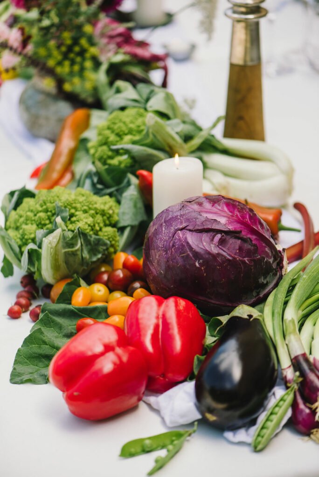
- How far does the camera sit from the second red bell pepper at (99, 372) (m)? Leave out the unit.
= 0.87
- How far does the camera sit from the orange chili pepper at (65, 147) (m)? Leave out the unit.
= 1.44
- How far does the camera sit from the romanesco broccoli at (79, 215) (m)? Leave out the unit.
= 1.14
- How far does the camera sit from the eggplant at (238, 372) (m)? Leave out the unit.
= 0.85
